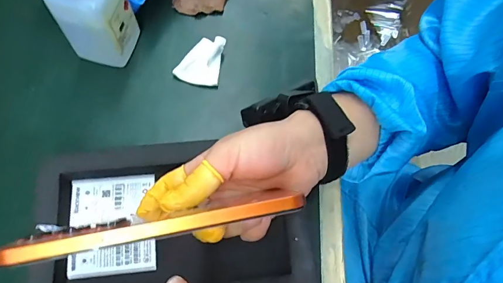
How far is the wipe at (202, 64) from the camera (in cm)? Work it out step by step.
Endpoints: (172, 71), (220, 71)
Physical span: about 5.0 cm
Apparent span = 220 - 172 = 48 px
Focal length: about 350 px
Distance from the camera = focal length * physical span / apparent span = 350 * 5.0 / 48 = 36.5 cm
